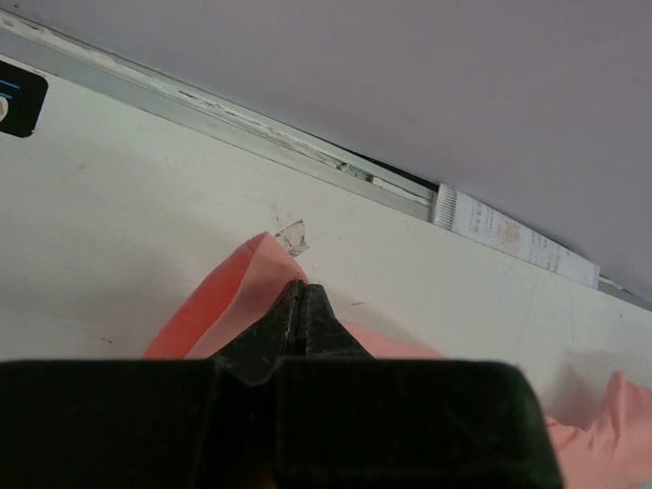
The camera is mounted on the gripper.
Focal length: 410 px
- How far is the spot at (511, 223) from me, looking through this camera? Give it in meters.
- 0.447 meters
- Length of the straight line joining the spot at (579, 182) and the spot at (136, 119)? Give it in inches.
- 13.2 inches
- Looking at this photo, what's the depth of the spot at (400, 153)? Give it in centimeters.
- 34.3 centimeters
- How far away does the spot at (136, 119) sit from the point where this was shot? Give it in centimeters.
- 23.1 centimeters
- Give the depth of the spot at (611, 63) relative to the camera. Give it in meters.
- 0.204 meters
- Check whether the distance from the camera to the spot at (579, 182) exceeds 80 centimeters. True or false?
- false
